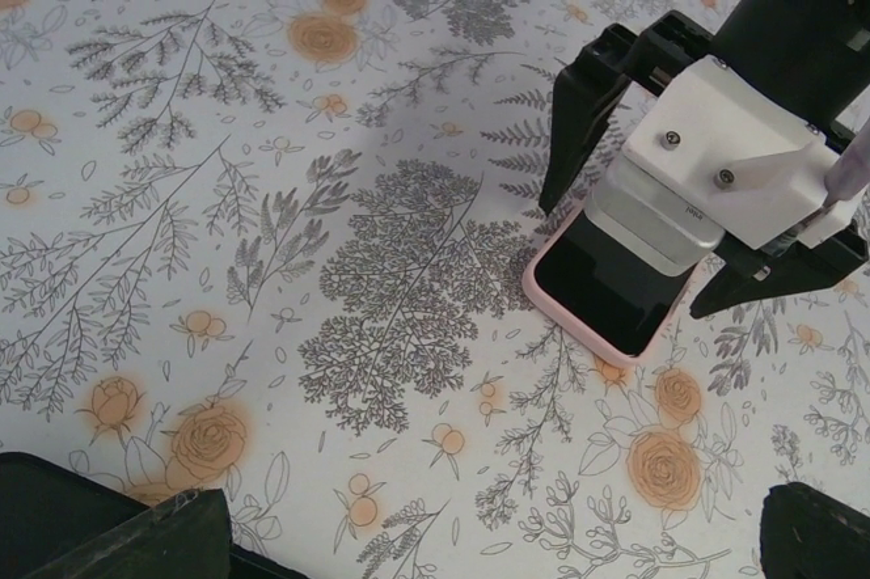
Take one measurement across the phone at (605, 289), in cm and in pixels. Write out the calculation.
Actual size ≈ 7.4 cm
Edge pixels: (540, 251), (663, 324)
Size in pixels = sqrt((663 - 540)^2 + (324 - 251)^2) = 143 px
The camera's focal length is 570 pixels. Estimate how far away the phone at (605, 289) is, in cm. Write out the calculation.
Distance from the camera = focal length * actual size / size in pixels = 570 * 7.4 / 143 = 29.5 cm
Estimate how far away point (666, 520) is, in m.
0.262
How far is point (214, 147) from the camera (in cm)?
28.3
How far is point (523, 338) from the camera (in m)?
0.283
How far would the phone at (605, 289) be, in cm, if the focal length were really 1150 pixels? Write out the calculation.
Distance from the camera = focal length * actual size / size in pixels = 1150 * 7.4 / 143 = 59.5 cm
